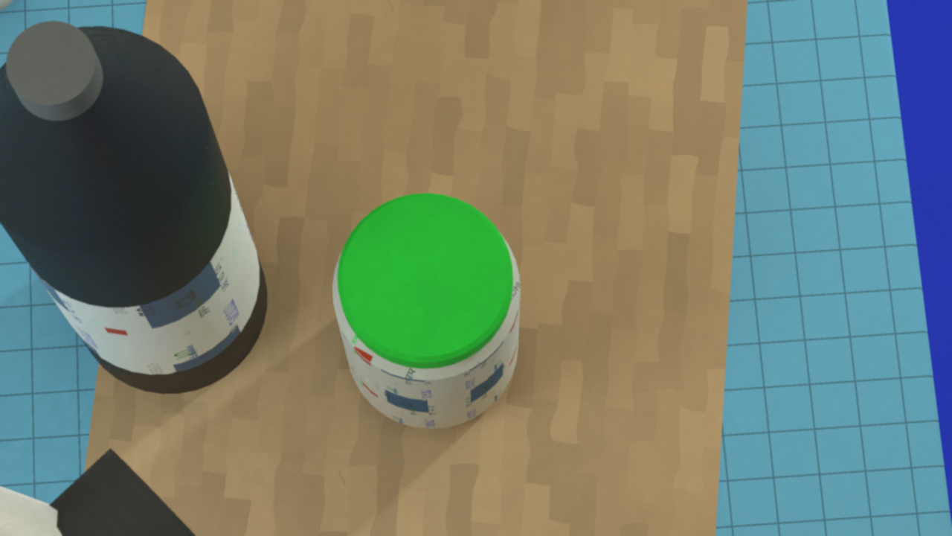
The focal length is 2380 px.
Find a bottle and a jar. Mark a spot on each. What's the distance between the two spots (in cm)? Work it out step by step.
Bottle: pixel (127, 205), depth ≈ 84.7 cm
Jar: pixel (428, 310), depth ≈ 96.4 cm
Offset in the image plane ≈ 11.2 cm
Depth offset = 96.4 - 84.7 = 11.7 cm
Total distance = sqrt(offset in the image plane^2 + depth offset^2) = sqrt(11.2^2 + 11.7^2) = 16.2 cm
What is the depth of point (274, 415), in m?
1.080
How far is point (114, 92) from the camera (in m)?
0.822
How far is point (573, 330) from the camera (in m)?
1.089
